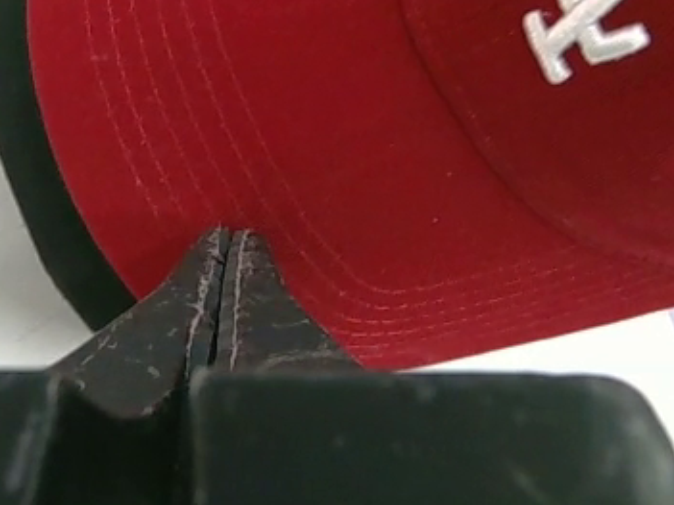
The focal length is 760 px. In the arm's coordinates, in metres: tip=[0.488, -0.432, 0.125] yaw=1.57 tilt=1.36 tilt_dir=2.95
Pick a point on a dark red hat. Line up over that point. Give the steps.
Dark red hat: pixel (486, 2)
Going straight down, the gripper lands at: (233, 249)
Error right in the picture: about -0.004 m
Error up in the picture: about 0.024 m
Picture right, in the arm's axes = (cos(yaw), sin(yaw)) = (cos(1.57), sin(1.57)) = (0.001, 1.000)
Picture up, in the arm's axes = (-sin(yaw), cos(yaw)) = (-1.000, 0.001)
Move = error right * picture right + error up * picture up = -0.004 * (0.001, 1.000) + 0.024 * (-1.000, 0.001) = (-0.024, -0.004) m
Target = tip + move = (0.488, -0.432) + (-0.024, -0.004) = (0.464, -0.436) m
Distance to move = sqrt((-0.024)^2 + (-0.004)^2) = 0.024 m
Lined up before moving (within 0.02 m)? 0.024 >= 0.02, so no
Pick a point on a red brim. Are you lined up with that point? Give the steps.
Red brim: pixel (233, 79)
Going straight down, the gripper lands at: (233, 249)
Error right in the picture: about -0.013 m
Error up in the picture: about 0.027 m
Picture right, in the arm's axes = (cos(yaw), sin(yaw)) = (cos(1.57), sin(1.57)) = (0.001, 1.000)
Picture up, in the arm's axes = (-sin(yaw), cos(yaw)) = (-1.000, 0.001)
Move = error right * picture right + error up * picture up = -0.013 * (0.001, 1.000) + 0.027 * (-1.000, 0.001) = (-0.027, -0.013) m
Target = tip + move = (0.488, -0.432) + (-0.027, -0.013) = (0.461, -0.445) m
Distance to move = sqrt((-0.027)^2 + (-0.013)^2) = 0.030 m
Lined up (within 0.02 m)? 0.030 >= 0.02, so no
